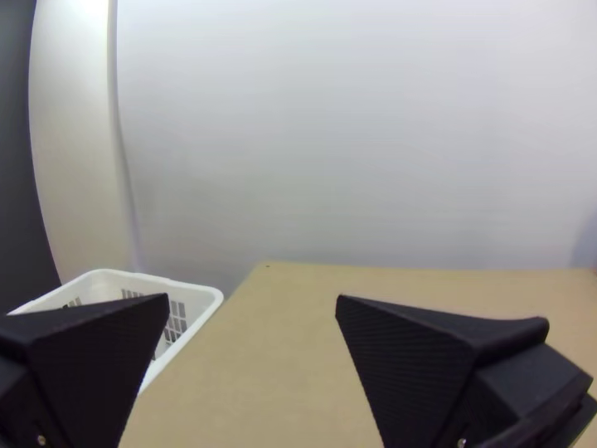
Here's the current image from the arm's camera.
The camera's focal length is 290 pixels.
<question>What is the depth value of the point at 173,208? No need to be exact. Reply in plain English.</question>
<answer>71 cm.</answer>
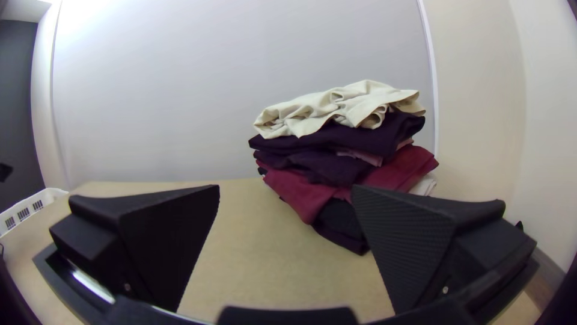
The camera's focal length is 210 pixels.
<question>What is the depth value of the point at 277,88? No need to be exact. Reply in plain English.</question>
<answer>59 cm.</answer>
